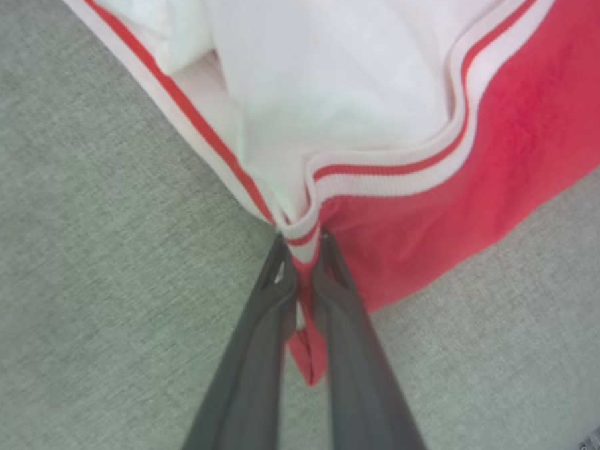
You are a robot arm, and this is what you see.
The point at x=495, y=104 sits 11 centimeters from the camera.
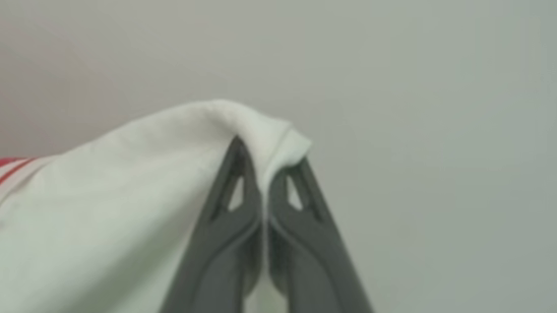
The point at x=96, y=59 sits 33 centimeters from the camera.
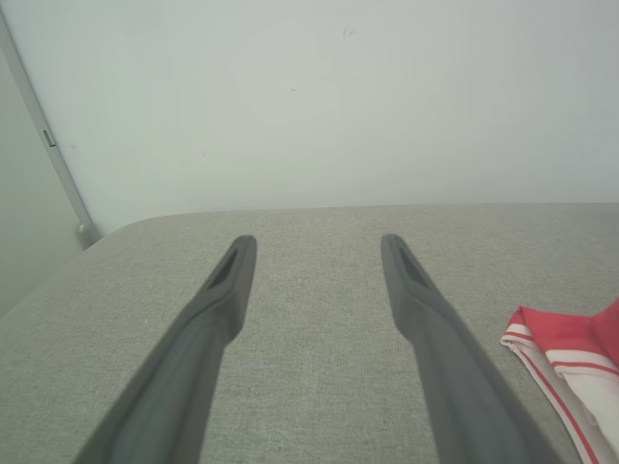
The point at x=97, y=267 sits 41 centimeters from the camera.
